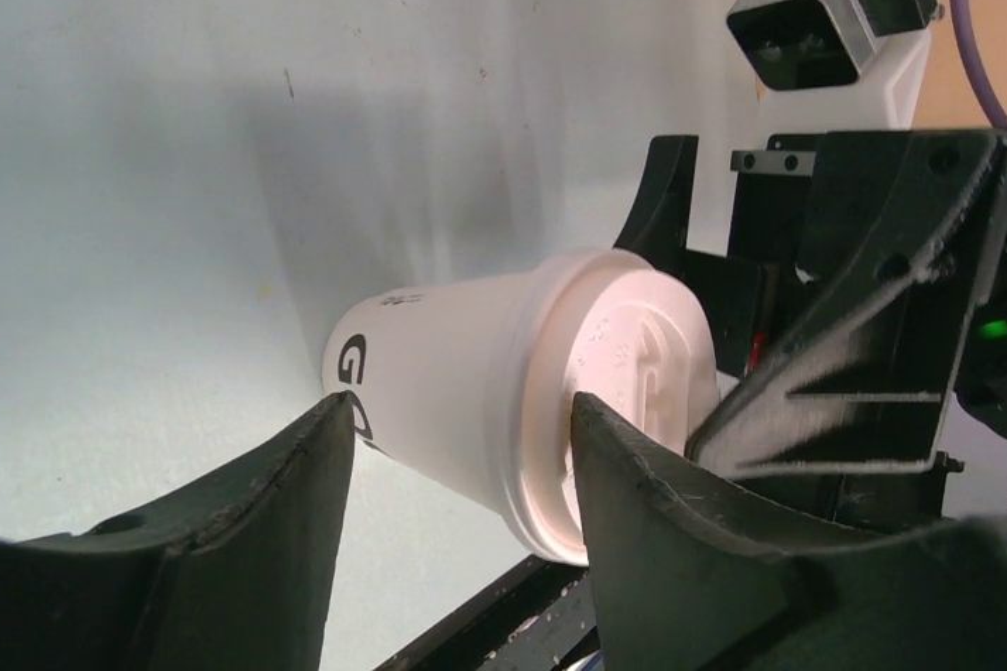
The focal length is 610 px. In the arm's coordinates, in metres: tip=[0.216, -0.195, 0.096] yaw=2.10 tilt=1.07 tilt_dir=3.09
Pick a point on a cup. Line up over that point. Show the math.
Cup: at (472, 403)
Spot straight below the gripper: (460, 406)
Error right in the picture: about 0.006 m
Error up in the picture: about 0.000 m
Picture right, in the arm's axes = (cos(yaw), sin(yaw)) = (cos(2.10), sin(2.10)) = (-0.505, 0.863)
Picture up, in the arm's axes = (-sin(yaw), cos(yaw)) = (-0.863, -0.505)
Move = error right * picture right + error up * picture up = 0.006 * (-0.505, 0.863) + 0.000 * (-0.863, -0.505) = (-0.003, 0.005) m
Goal = tip + move = (0.216, -0.195) + (-0.003, 0.005) = (0.213, -0.190) m
Distance to move = sqrt((-0.003)^2 + 0.005^2) = 0.006 m
Lined up before the move (within 0.02 m)? 0.006 < 0.02, so yes
